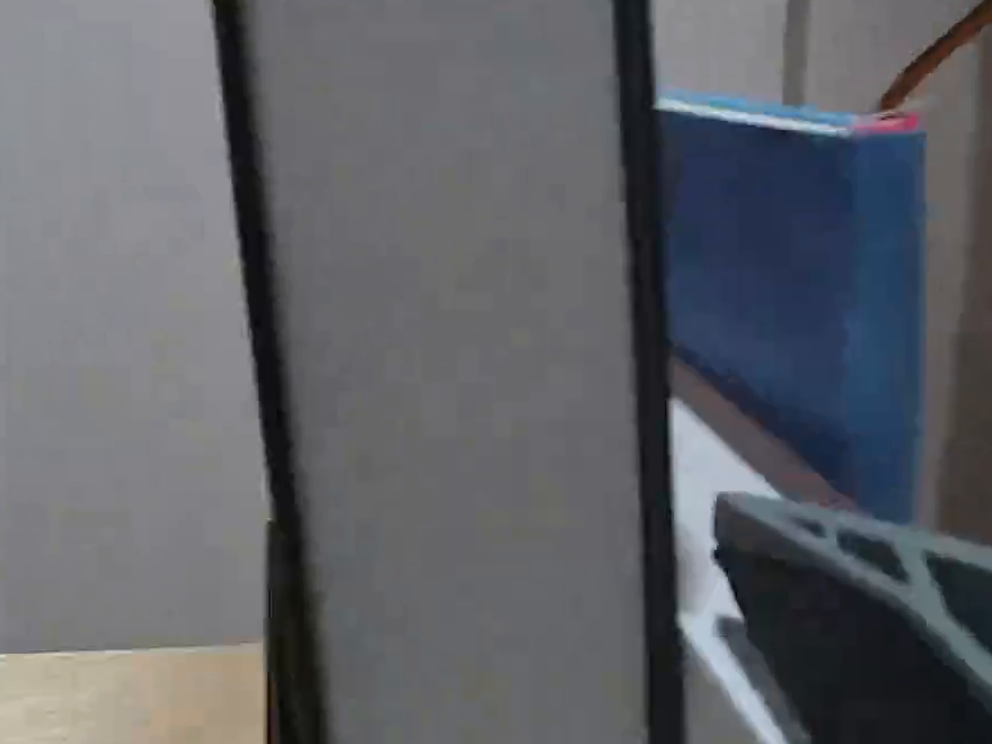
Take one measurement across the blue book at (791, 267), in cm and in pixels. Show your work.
Real size ~ 5.0 cm
Opposite edges: (791, 107), (791, 453)
Size in pixels = 453 - 107 = 346 px
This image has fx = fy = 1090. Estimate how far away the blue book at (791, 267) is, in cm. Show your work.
Depth = focal length * real size / size in pixels = 1090 * 5.0 / 346 = 15.8 cm
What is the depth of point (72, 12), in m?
1.370
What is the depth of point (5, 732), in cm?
39.4
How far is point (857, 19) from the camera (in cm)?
157.5
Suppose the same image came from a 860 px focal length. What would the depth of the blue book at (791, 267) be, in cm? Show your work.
Depth = focal length * real size / size in pixels = 860 * 5.0 / 346 = 12.4 cm
